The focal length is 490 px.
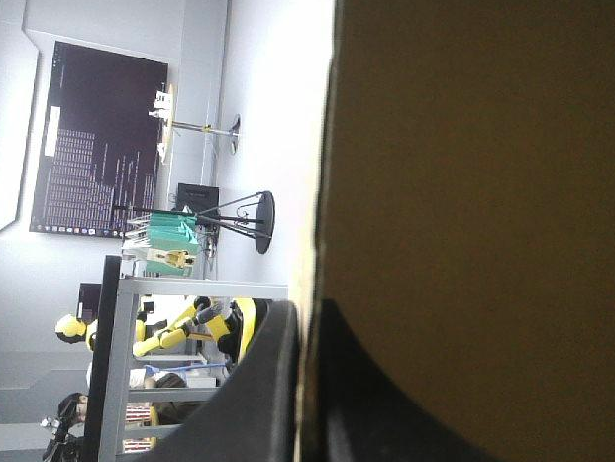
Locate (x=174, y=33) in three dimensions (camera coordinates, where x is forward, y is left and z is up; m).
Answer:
(4.439, 1.222, 1.823)

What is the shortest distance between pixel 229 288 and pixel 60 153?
3.07 m

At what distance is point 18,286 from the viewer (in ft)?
12.82

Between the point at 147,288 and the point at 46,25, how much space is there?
361.9 centimetres

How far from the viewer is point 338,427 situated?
0.226 ft

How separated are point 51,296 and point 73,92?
5.594ft

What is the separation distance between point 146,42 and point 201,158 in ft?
3.73

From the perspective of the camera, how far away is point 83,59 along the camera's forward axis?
4121mm

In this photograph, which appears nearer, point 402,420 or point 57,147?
point 402,420

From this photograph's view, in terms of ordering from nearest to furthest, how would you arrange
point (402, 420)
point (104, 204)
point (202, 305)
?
point (402, 420) < point (202, 305) < point (104, 204)

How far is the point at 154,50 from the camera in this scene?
172.35 inches

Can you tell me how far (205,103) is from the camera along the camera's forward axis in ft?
15.05

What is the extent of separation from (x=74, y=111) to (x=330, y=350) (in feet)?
14.99

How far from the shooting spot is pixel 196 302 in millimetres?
3015

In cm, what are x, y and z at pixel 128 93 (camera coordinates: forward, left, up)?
(425.6, 157.6, 120.9)

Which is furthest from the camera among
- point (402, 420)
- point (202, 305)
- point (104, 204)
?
point (104, 204)

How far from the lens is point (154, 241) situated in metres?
2.98

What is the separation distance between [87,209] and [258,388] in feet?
14.61

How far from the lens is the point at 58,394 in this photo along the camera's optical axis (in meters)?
3.92

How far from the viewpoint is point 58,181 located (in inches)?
159.03

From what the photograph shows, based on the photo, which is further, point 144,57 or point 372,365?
point 144,57

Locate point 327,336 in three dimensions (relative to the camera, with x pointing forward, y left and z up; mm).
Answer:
(97, -4, -21)

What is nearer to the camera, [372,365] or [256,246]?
[372,365]
